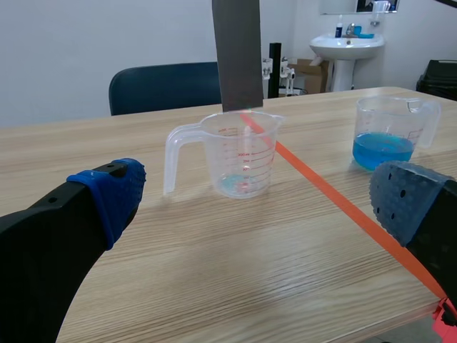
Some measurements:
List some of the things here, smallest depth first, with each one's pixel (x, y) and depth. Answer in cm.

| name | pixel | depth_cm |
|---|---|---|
| dark gray flat panel | [237, 26] | 26.3 |
| clear plastic measuring cup | [240, 146] | 29.3 |
| clear plastic measuring cup | [388, 128] | 36.0 |
| blue chair | [172, 86] | 80.3 |
| black case | [439, 79] | 201.7 |
| white pedestal sink | [345, 52] | 213.0 |
| silver faucet | [350, 30] | 235.4 |
| cardboard box | [315, 76] | 253.7 |

